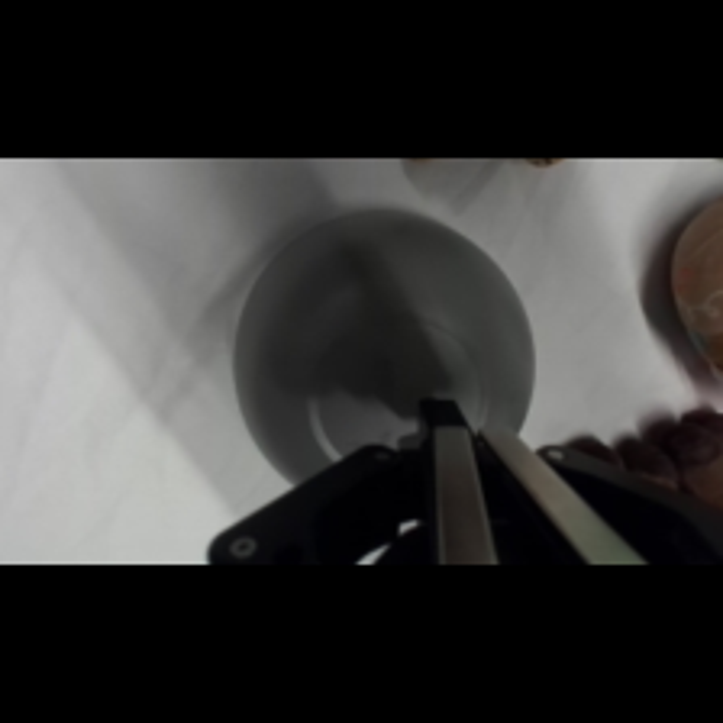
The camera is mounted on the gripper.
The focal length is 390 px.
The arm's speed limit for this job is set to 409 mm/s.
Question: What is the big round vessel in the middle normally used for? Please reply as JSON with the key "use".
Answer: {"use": "holding food or other items"}

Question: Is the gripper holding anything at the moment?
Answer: No, its jaws don't appear to be holding anything.

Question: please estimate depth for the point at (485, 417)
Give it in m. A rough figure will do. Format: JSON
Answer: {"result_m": 0.19}

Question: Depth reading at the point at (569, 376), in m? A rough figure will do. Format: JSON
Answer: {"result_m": 0.25}

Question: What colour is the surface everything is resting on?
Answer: White

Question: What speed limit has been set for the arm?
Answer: 409 mm/s

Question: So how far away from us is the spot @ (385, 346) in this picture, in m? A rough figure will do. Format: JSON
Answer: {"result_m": 0.17}

